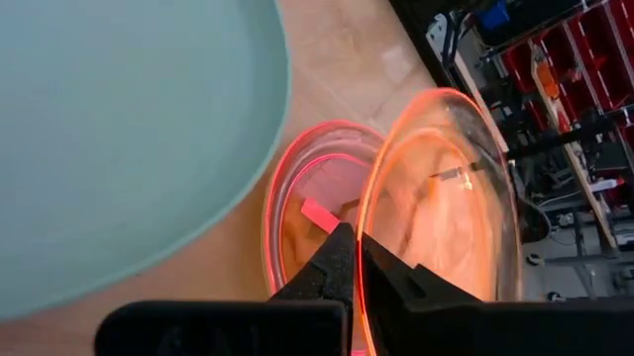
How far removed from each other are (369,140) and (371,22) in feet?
0.779

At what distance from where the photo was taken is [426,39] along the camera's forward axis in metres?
0.451

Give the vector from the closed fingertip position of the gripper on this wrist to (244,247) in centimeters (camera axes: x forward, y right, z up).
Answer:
(4.2, -4.5, -1.4)

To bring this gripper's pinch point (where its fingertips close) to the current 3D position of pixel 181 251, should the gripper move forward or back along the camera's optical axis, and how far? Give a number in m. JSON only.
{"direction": "forward", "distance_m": 0.023}

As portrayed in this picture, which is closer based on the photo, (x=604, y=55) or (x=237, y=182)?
(x=237, y=182)

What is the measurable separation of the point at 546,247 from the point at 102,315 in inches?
153.16

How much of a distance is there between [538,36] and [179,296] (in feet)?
11.670

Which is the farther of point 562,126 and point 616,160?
point 616,160

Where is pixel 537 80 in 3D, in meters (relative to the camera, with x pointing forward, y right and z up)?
(2.089, 1.438, 0.650)

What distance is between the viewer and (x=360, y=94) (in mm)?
329

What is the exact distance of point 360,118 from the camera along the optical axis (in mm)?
317

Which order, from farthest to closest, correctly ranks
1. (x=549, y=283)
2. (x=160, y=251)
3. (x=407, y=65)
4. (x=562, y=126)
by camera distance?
(x=549, y=283) → (x=562, y=126) → (x=407, y=65) → (x=160, y=251)

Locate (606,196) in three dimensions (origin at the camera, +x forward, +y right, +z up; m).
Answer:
(2.984, 2.704, -0.156)

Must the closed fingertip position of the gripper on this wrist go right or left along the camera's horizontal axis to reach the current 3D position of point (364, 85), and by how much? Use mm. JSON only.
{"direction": "right", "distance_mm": 38}

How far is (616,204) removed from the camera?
116.91 inches

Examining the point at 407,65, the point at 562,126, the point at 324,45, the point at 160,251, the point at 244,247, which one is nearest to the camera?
the point at 160,251

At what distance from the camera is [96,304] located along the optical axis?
0.107 metres

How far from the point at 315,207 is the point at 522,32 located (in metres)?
3.748

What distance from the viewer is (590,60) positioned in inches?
107.72

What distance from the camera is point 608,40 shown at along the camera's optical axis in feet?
8.717

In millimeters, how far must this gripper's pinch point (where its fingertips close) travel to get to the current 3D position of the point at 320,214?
77

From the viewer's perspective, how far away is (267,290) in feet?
0.474

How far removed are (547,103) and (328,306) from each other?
2.677m

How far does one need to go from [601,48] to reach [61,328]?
3.799 m

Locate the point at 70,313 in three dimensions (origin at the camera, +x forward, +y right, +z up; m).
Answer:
(0.102, -0.079, -0.043)

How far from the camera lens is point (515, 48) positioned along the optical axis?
9.335 feet

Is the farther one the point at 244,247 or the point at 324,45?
the point at 324,45
